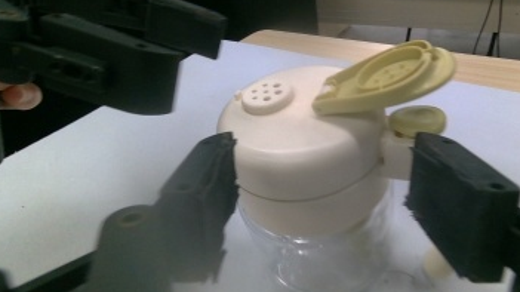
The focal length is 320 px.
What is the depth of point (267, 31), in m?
0.61
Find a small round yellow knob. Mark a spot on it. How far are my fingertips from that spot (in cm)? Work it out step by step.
Where the fingertips would meet: pixel (319, 153), depth: about 11.2 cm
Small round yellow knob: pixel (411, 119), depth: about 12.3 cm
Ahead = object depth - fingertip depth = 12.3 - 11.2 = 1.1 cm
Right of the fingertips: about 3.6 cm
Down from the fingertips: about -1.2 cm
Distance = sqrt(ahead^2 + right^2 + down^2) = sqrt(1.1^2 + 3.6^2 + (-1.2)^2) = 4.0 cm
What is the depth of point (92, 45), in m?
0.08
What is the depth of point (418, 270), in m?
0.19
